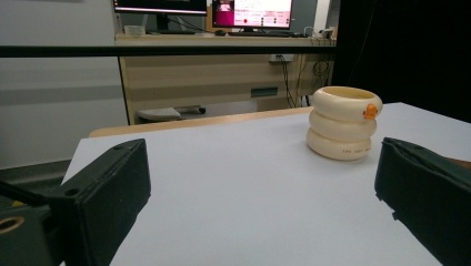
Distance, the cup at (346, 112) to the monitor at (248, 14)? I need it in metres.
1.648 m
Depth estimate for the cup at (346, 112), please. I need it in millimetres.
343 mm
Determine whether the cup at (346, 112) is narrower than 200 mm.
yes
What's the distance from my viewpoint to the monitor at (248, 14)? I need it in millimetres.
1761 mm
